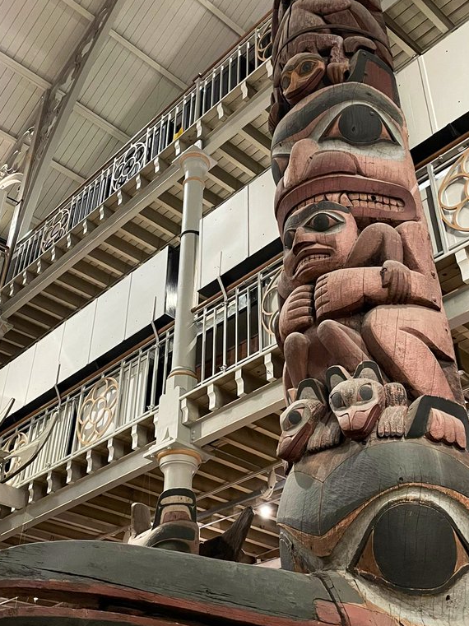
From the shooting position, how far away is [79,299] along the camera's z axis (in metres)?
14.4

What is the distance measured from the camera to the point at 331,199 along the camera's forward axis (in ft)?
11.1

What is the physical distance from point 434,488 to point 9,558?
1.28m

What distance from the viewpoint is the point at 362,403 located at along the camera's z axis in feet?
8.16

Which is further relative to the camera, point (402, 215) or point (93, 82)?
point (93, 82)

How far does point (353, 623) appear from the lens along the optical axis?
1.96 m

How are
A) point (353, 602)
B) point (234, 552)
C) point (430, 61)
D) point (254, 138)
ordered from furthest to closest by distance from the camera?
point (254, 138), point (430, 61), point (234, 552), point (353, 602)

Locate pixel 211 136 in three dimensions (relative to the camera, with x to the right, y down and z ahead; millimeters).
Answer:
(-327, -2453, 10386)

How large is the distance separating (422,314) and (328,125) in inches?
47.1

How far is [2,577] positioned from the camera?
5.21 ft

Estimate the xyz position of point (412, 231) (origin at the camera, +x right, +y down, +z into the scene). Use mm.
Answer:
(782, -358, 3289)

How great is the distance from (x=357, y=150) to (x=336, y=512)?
186 centimetres

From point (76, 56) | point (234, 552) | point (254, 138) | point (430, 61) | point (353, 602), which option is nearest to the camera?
point (353, 602)

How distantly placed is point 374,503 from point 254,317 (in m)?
6.23

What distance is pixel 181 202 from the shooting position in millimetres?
12380

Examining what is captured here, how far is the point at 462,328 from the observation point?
6402 mm

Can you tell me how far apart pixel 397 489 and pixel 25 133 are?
15773 millimetres

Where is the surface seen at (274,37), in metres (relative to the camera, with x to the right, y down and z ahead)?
(0.27, -1.86, 5.03)

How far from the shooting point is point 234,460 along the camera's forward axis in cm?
824

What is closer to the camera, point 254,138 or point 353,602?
point 353,602

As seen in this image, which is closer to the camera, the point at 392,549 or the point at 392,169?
the point at 392,549

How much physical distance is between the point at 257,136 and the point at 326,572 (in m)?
9.50

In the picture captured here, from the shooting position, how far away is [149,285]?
10.0m
